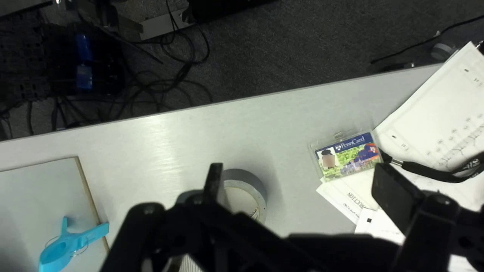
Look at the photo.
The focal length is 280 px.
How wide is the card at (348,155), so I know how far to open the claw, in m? Approximately 0.056 metres.
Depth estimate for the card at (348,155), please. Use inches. Approximately 16.4 inches.
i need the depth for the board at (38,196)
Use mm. Approximately 485 millimetres.
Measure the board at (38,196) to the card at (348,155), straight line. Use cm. Approximately 52.5 centimetres.
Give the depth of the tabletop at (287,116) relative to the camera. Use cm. Approximately 42.2 centimetres.
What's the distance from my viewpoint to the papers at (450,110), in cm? Approximately 40.1 centimetres.
